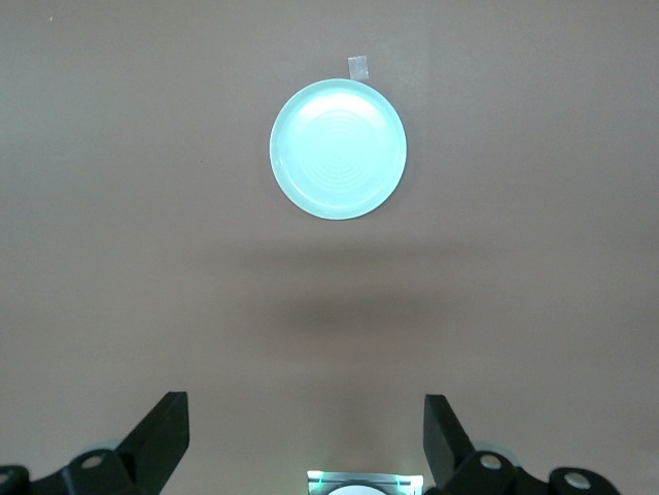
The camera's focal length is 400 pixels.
Which is farther from the spot the photo was taken from, pixel (455, 437) or pixel (207, 223)? Use a full sentence. Answer: As for pixel (455, 437) and pixel (207, 223), the farther away is pixel (207, 223).
What's the range from the camera to pixel (542, 24)? Use a full sentence. Answer: The z-distance from the camera to pixel (542, 24) is 49.2 cm.
Estimate how far from the lens pixel (15, 356) is. Use a full sentence. Answer: Pixel (15, 356) appears at a camera distance of 65.8 cm.
What's the z-distance of pixel (173, 108) from the camera? Use a full sentence. Answer: Pixel (173, 108) sits 54.6 cm from the camera.
Along the viewing direction, how far away is pixel (381, 266)? Use a full sentence. Answer: Pixel (381, 266) sits 58.2 cm from the camera.
So how far away from us is pixel (18, 271) in this picture? Use a full sentence. Answer: Measured from the camera, pixel (18, 271) is 62.4 cm away.
How far apart, point to point, are pixel (207, 223) and pixel (381, 266)? Tell me briefly. Answer: Straight-line distance, pixel (207, 223) to pixel (381, 266): 26.2 cm.
need distance pixel (173, 108) to pixel (542, 24)
Use a full sentence. Answer: Taking depth into account, pixel (173, 108) and pixel (542, 24) are 49.1 cm apart.
